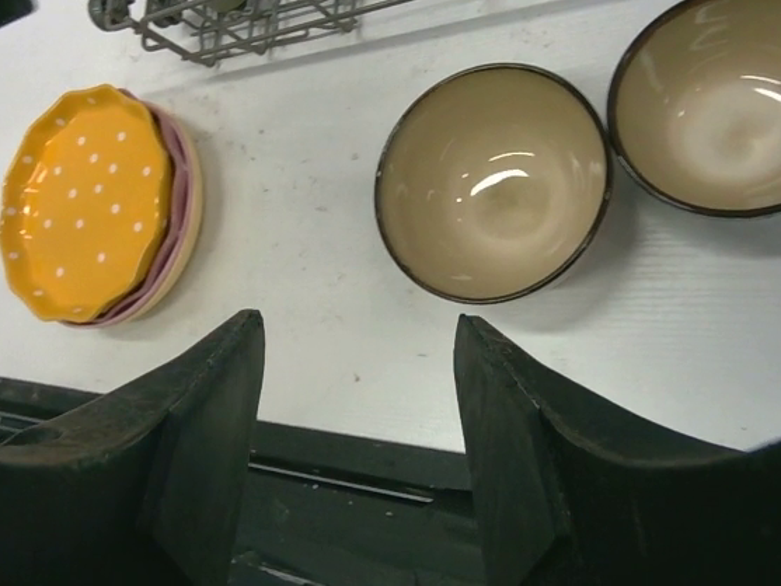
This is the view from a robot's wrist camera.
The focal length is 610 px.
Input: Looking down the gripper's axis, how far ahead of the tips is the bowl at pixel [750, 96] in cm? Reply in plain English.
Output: Moving straight along its axis, the tool tip reaches the level of the bowl at pixel [750, 96] after 17.6 cm.
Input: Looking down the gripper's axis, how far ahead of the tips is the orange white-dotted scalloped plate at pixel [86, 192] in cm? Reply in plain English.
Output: Moving straight along its axis, the tool tip reaches the level of the orange white-dotted scalloped plate after 28.0 cm.
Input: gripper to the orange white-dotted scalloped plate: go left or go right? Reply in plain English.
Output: From the hand's current position, the orange white-dotted scalloped plate is to the left.
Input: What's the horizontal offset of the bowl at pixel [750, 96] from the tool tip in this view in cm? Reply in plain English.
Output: Laterally, the bowl at pixel [750, 96] lies away from the gripper tips by 19.9 cm to the right.
